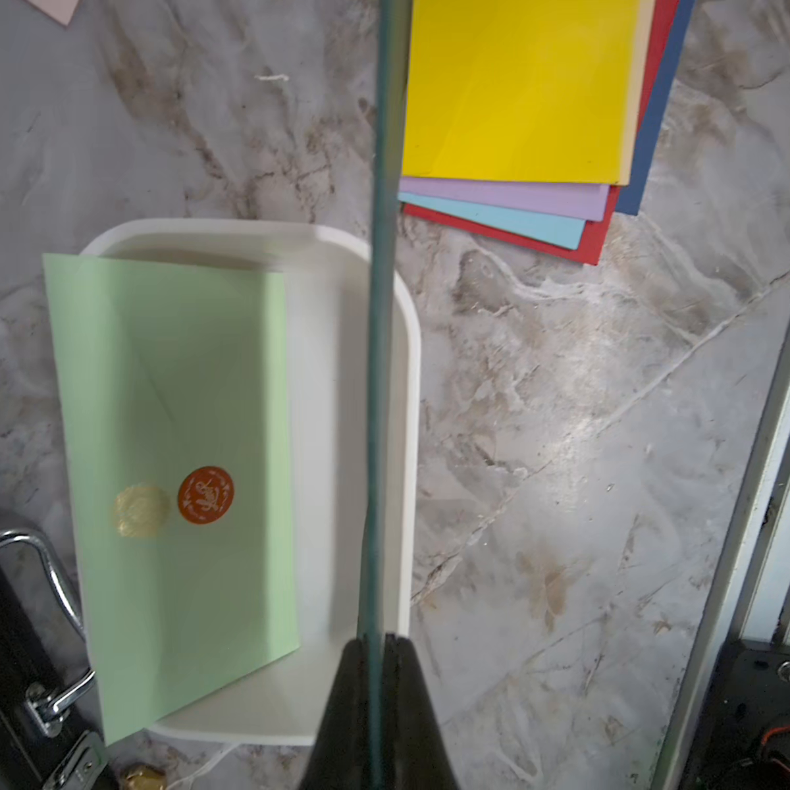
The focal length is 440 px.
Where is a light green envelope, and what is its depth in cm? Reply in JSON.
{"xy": [171, 347], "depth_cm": 21.0}
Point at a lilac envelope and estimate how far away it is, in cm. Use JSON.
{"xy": [579, 201], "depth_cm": 23.4}
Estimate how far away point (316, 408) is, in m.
0.26
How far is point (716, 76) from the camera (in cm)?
23.3
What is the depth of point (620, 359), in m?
0.26
